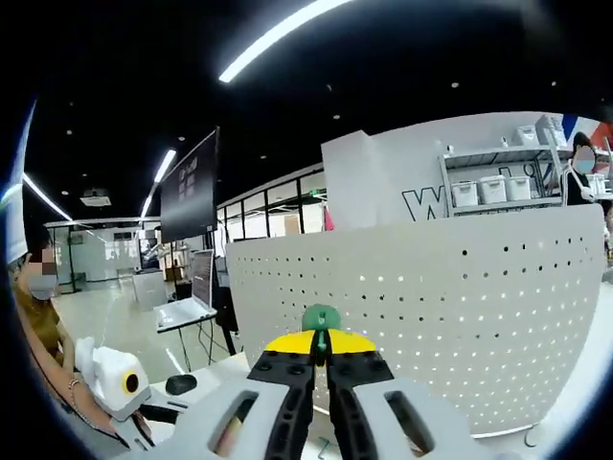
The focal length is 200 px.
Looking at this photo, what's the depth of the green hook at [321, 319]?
12.0cm
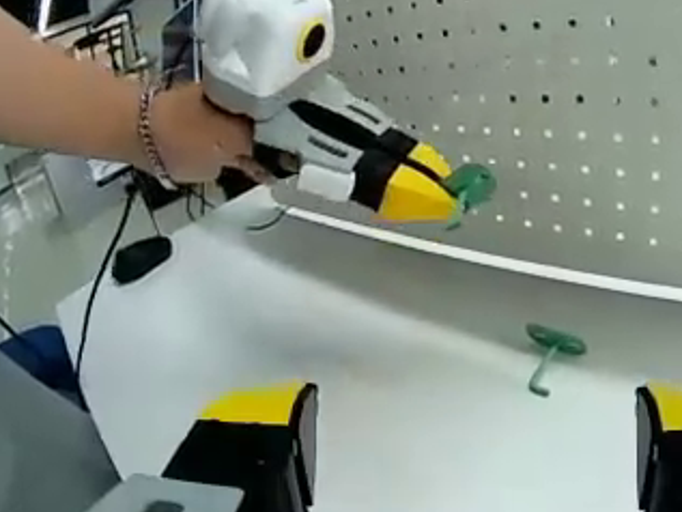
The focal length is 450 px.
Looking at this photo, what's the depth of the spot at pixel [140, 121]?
28.4cm
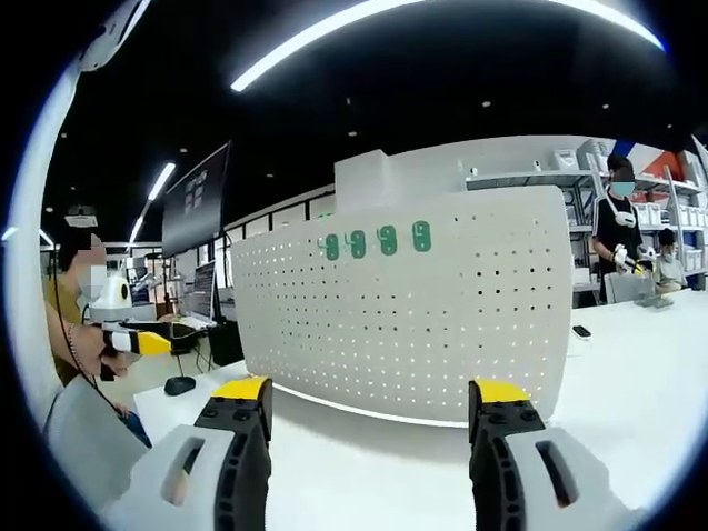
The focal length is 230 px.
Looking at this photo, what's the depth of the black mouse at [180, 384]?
42.6cm
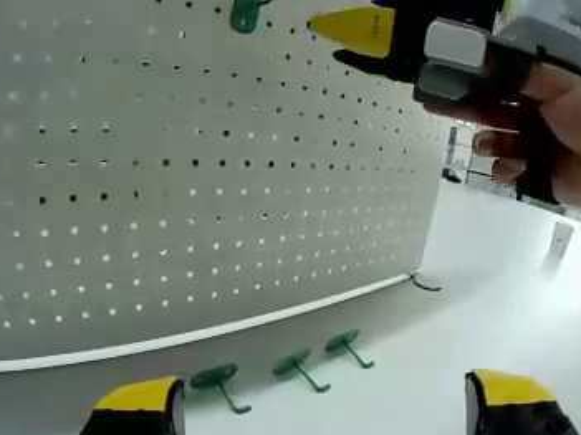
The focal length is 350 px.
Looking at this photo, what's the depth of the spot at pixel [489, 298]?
49.6cm
